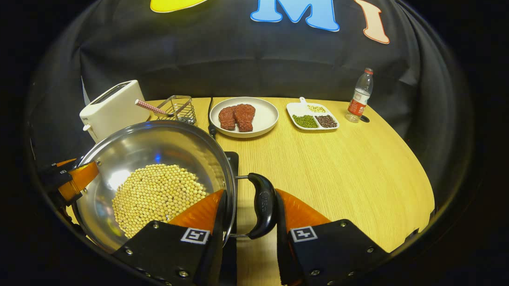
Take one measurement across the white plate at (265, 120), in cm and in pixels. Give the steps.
Actual span ≈ 21.2 cm
Opposite edges: (209, 117), (277, 117)
Apparent span = 277 - 209 = 68 px
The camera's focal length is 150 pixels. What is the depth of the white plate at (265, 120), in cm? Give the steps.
Depth = focal length · actual span / apparent span = 150 · 21.2 / 68 = 46.8 cm
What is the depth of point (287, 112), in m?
0.508
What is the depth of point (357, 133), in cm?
40.2
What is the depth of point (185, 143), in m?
0.207
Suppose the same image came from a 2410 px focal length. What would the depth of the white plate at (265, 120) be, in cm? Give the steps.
Depth = focal length · actual span / apparent span = 2410 · 21.2 / 68 = 751.4 cm
